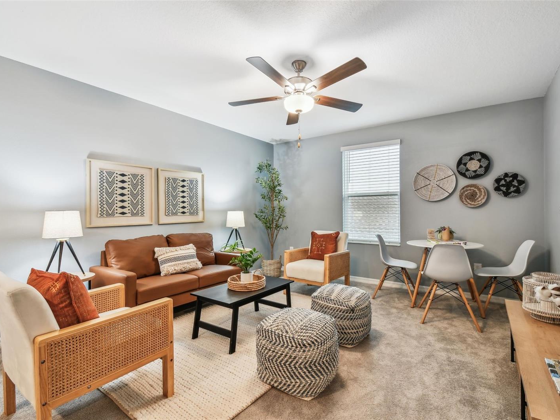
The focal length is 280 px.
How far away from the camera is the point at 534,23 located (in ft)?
7.06

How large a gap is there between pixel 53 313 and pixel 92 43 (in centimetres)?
218

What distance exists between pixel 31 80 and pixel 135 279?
86.5 inches

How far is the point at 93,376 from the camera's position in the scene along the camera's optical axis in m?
1.52

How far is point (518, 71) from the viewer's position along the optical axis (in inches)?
113

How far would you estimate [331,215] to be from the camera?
5.17 m

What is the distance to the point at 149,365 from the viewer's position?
2219 mm

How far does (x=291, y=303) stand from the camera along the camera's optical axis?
11.6ft

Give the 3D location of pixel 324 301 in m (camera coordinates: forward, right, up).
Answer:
(2.66, 0.42, -0.85)

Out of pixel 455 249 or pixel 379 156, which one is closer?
pixel 455 249

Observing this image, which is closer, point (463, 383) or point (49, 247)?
point (463, 383)

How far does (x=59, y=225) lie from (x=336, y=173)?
403 cm

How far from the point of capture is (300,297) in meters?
3.96

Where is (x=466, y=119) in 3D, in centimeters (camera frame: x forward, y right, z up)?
(395, 259, 126)

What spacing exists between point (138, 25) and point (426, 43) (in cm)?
232

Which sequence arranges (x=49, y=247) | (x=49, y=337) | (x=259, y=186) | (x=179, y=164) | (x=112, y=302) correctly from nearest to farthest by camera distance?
(x=49, y=337) → (x=112, y=302) → (x=49, y=247) → (x=179, y=164) → (x=259, y=186)

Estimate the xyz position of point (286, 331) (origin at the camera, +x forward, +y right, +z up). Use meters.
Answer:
(1.91, 0.04, -0.82)

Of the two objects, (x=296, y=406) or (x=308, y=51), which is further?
(x=308, y=51)

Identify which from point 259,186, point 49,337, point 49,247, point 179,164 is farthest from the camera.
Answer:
point 259,186

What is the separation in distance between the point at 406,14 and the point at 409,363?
2621mm

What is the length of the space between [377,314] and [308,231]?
2.36m

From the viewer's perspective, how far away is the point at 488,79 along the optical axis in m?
3.05

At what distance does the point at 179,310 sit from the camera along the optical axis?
339 centimetres
